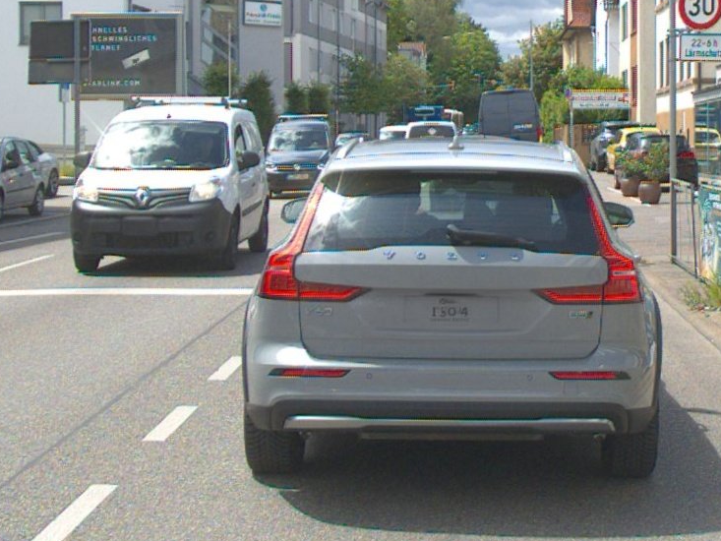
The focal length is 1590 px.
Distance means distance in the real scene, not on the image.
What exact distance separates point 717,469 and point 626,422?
1315mm

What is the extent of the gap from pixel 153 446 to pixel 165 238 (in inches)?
390

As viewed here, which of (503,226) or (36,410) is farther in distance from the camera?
(36,410)

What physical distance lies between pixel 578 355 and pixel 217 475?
1956 mm

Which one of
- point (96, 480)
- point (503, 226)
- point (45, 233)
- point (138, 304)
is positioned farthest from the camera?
point (45, 233)

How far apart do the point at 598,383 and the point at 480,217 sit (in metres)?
1.93

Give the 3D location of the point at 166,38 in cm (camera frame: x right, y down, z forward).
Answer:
(-660, -753, 5475)

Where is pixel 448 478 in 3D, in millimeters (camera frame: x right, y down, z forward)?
(390, 872, 7098)

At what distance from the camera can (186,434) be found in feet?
27.2

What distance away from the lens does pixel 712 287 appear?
44.9 feet

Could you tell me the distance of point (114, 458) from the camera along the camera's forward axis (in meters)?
7.57

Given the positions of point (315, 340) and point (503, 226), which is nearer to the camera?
point (315, 340)

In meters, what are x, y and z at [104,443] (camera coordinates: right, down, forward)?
(-1.25, 0.80, 8.09)

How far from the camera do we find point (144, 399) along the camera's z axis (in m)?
9.43

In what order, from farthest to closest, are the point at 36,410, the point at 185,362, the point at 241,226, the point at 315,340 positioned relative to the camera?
the point at 241,226
the point at 185,362
the point at 36,410
the point at 315,340

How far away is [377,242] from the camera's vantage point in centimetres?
693

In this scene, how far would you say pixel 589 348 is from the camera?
20.5ft

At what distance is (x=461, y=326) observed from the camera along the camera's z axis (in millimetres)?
6223

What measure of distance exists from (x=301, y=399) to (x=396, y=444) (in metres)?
0.51

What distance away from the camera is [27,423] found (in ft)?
28.3

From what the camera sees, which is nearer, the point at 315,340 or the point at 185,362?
the point at 315,340

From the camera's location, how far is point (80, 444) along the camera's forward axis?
8033mm

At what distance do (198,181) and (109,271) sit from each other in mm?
1343
